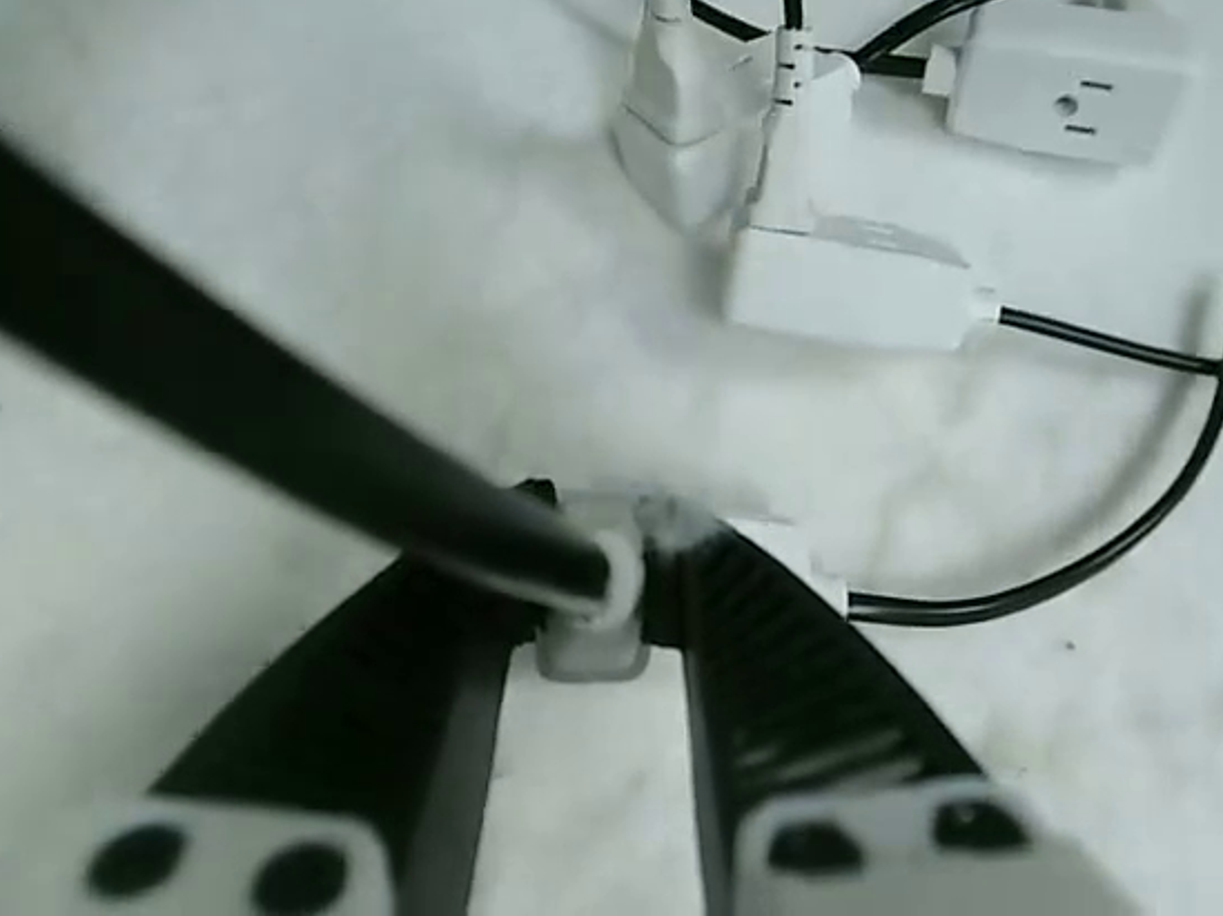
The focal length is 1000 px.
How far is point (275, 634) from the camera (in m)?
0.19
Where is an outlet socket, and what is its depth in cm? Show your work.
Location: (1072, 81)
Opposite edges: (955, 66), (1178, 96)
Size in pixels = √((1178 − 955)² + (96 − 66)²) = 225 px
Actual size ≈ 4.8 cm
Distance from the camera = focal length × actual size / size in pixels = 1000 × 4.8 / 225 = 21.3 cm
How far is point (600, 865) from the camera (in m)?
0.18
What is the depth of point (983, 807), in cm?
7.8
